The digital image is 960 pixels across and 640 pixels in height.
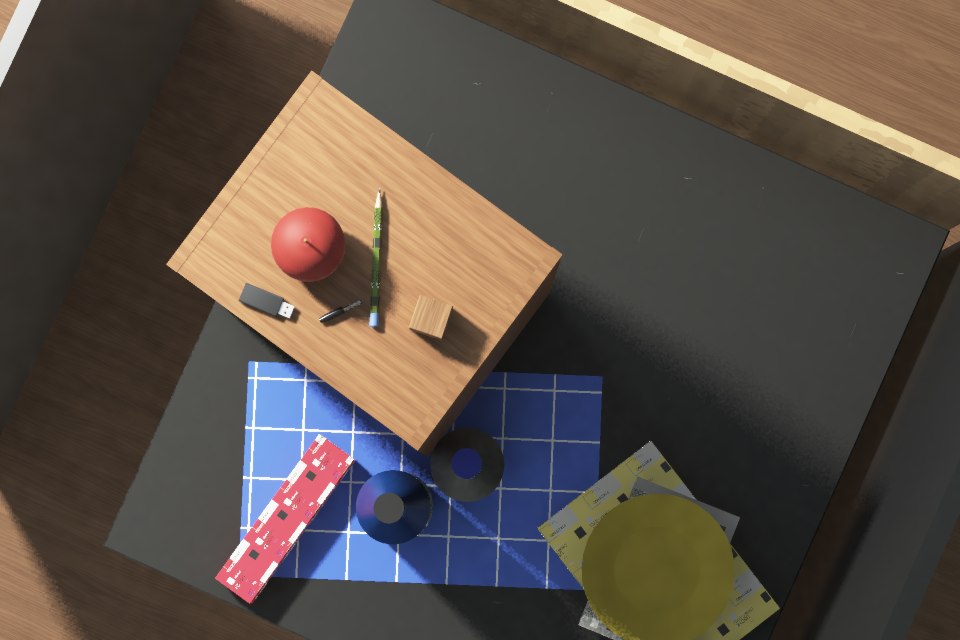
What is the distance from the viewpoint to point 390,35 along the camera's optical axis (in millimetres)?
2806

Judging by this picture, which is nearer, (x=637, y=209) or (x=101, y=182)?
(x=637, y=209)

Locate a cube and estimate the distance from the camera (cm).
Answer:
[431, 317], 229.4 cm

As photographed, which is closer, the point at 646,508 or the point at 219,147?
the point at 646,508

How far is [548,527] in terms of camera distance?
108.04 inches

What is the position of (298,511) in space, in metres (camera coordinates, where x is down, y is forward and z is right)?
(0.207, 2.733, -0.196)

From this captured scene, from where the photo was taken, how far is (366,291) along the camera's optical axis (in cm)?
232.7

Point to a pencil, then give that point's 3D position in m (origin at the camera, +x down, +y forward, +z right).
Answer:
[376,262], at (-0.053, 2.321, -0.095)

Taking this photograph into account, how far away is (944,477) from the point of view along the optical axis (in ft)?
7.582

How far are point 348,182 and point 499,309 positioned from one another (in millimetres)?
182

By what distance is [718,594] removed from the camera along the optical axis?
2700 mm

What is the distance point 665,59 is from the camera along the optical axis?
2.647m

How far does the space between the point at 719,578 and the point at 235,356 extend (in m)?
0.581

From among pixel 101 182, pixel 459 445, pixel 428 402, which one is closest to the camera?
pixel 428 402

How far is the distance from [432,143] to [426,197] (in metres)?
0.472

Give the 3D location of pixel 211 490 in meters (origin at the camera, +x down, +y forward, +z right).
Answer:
(0.187, 2.772, -0.295)

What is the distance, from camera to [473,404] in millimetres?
2778

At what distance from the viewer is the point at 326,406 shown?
2778 mm

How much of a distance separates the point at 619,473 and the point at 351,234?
1.819ft
